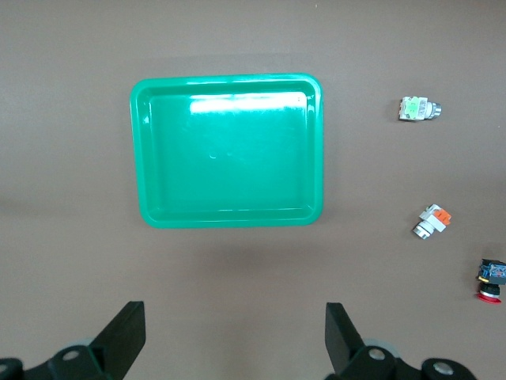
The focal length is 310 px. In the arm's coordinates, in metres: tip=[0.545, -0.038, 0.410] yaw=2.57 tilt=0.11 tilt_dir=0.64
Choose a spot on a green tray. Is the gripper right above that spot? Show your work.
Green tray: at (227, 102)
Going straight down, the gripper lands at: (258, 185)
Offset right in the image ≈ -0.053 m
Offset up in the image ≈ 0.150 m
Image right, in the arm's axes = (cos(yaw), sin(yaw)) = (cos(2.57), sin(2.57)) = (-0.841, 0.541)
Image up, in the arm's axes = (-sin(yaw), cos(yaw)) = (-0.541, -0.841)
Move = offset right × image right + offset up × image up = -0.053 × (-0.841, 0.541) + 0.150 × (-0.541, -0.841) = (-0.037, -0.155) m
Goal = tip + move = (0.545, -0.038) + (-0.037, -0.155) = (0.508, -0.193) m
Length of the move = √((-0.037)² + (-0.155)²) = 0.159 m
Lined up (within 0.02 m)? 0.159 ≥ 0.02, so no
